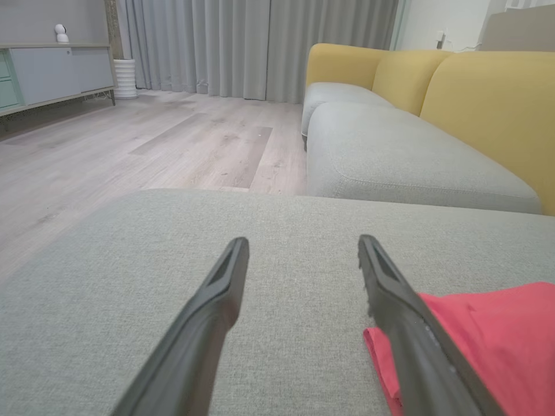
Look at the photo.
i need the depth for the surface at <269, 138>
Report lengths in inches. It's about 83.4 inches away.
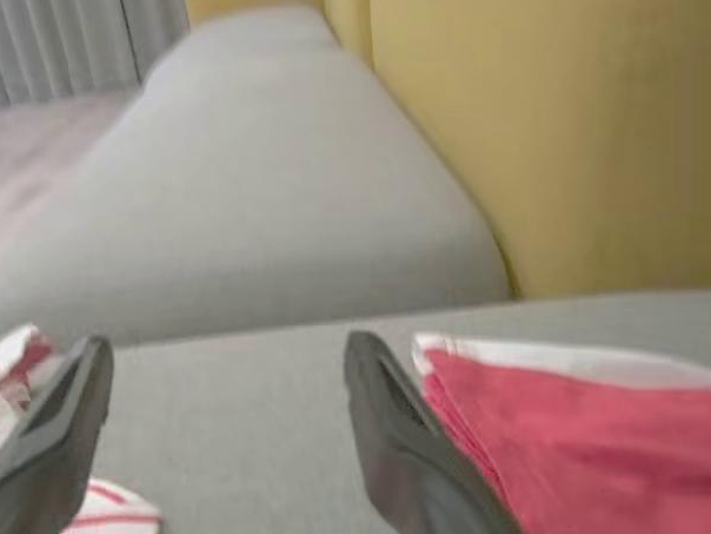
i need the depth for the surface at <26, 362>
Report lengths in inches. It's about 12.1 inches away.
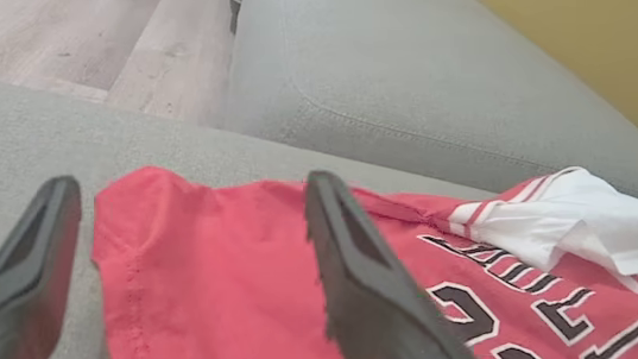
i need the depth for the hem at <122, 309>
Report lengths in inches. It's about 9.2 inches away.
